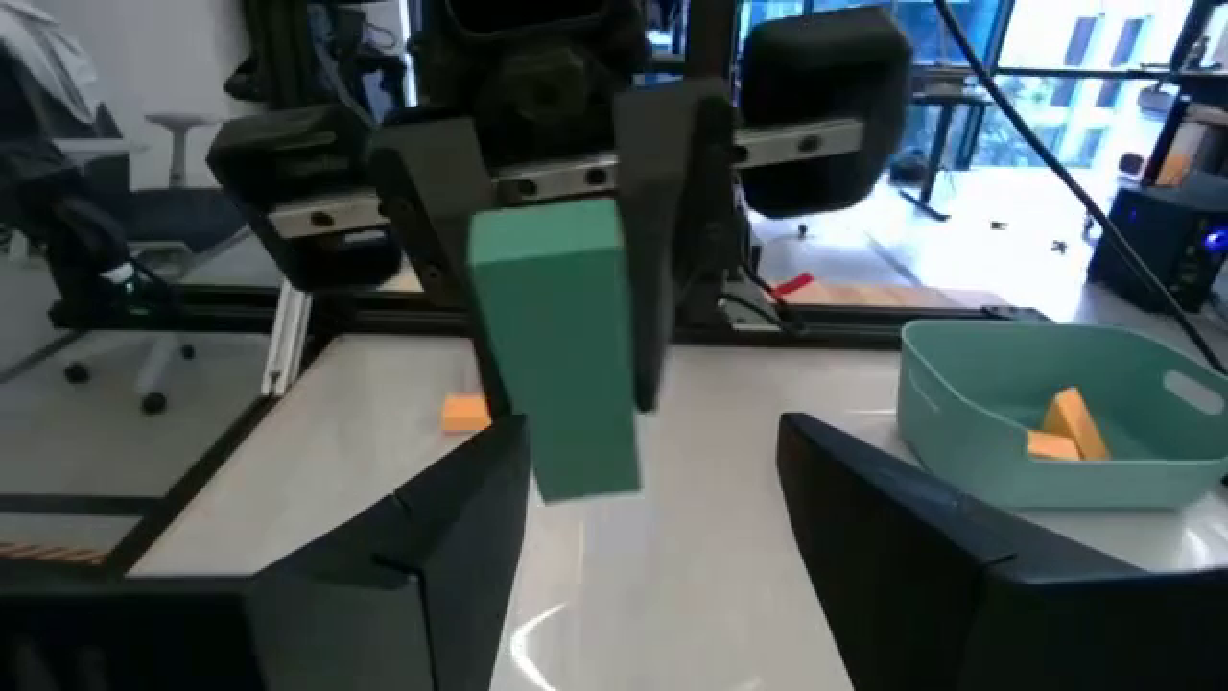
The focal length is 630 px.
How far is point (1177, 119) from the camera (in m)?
3.26
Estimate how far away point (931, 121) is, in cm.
418.7
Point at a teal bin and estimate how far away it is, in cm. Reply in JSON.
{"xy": [987, 371], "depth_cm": 50.0}
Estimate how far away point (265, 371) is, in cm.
52.5
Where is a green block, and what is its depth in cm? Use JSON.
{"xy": [547, 258], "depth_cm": 10.3}
